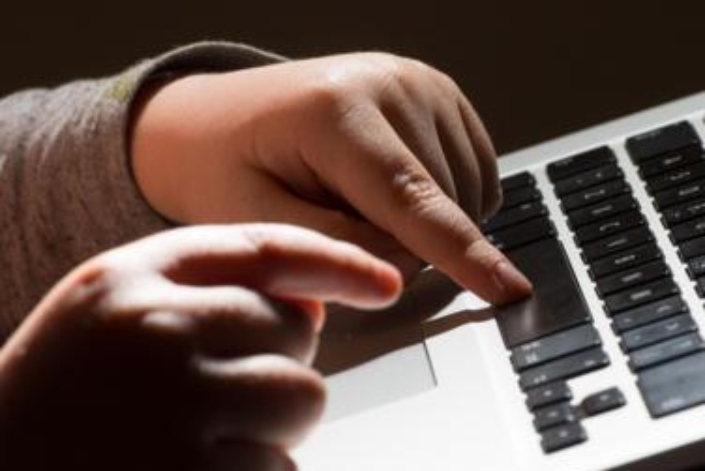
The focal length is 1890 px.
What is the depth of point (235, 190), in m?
0.475
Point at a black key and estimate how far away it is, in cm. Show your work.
Location: (544, 297)
Opposite edges: (529, 340), (557, 243)
Apparent size = √((557 − 529)² + (340 − 243)²) = 101 px
Real size ≈ 2.4 cm
Distance from the camera = focal length × real size ÷ apparent size = 1890 × 2.4 ÷ 101 = 44.9 cm
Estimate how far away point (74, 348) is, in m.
0.355
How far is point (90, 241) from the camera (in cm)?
50.2
